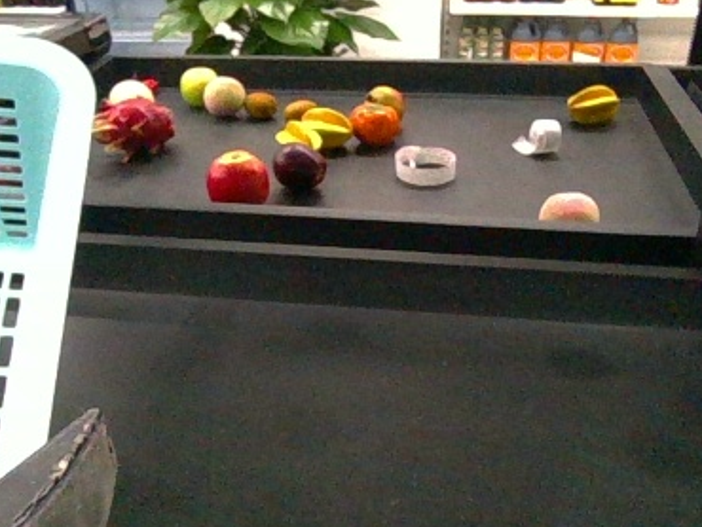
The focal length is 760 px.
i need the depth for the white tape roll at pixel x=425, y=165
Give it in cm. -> 121.0
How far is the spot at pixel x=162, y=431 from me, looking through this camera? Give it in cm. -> 71.9
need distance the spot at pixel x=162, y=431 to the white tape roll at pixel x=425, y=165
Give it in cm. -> 65.7
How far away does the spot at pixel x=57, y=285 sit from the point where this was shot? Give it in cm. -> 31.5
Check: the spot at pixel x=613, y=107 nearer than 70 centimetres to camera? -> no
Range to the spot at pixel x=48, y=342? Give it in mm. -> 305
